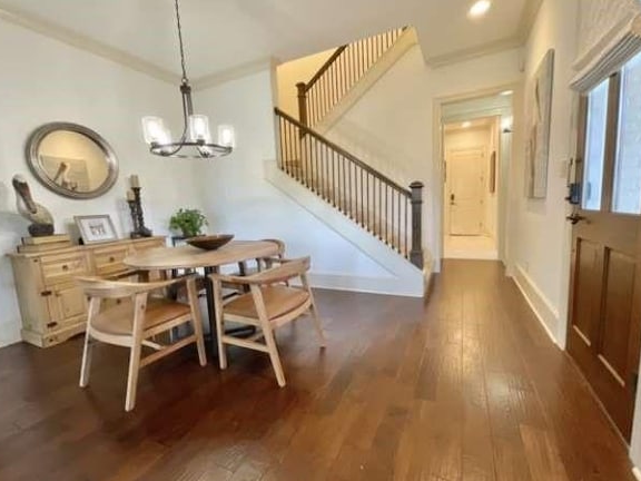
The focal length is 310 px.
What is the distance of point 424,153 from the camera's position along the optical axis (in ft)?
14.0

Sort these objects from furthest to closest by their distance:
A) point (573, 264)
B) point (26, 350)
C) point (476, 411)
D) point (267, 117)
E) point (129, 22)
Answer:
point (267, 117)
point (129, 22)
point (26, 350)
point (573, 264)
point (476, 411)

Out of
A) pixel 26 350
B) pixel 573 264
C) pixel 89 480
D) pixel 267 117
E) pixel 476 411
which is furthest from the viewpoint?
pixel 267 117

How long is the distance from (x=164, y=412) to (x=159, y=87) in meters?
3.91

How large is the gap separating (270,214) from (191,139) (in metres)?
1.89

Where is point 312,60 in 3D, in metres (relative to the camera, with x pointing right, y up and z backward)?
(-0.14, 3.13, -5.47)

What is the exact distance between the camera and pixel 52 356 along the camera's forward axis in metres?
2.42

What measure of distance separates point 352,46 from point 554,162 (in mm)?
3576

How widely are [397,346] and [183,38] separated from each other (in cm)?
369

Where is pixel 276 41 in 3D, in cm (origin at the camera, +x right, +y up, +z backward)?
(-49, 225, -356)

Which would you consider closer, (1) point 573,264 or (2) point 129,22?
(1) point 573,264

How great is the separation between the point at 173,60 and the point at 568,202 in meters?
4.28

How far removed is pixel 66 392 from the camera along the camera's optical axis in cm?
191

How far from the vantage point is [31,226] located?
8.85ft

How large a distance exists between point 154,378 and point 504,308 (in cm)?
294

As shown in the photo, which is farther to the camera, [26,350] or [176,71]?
[176,71]

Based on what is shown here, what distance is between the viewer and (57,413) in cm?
172

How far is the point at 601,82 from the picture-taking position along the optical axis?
5.49 feet

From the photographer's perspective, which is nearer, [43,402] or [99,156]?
[43,402]

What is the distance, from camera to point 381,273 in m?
3.62

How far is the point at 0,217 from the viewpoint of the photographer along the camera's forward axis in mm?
2655

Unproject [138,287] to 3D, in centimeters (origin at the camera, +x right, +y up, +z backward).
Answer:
(-100, -26, -174)

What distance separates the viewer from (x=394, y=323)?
2.72 meters
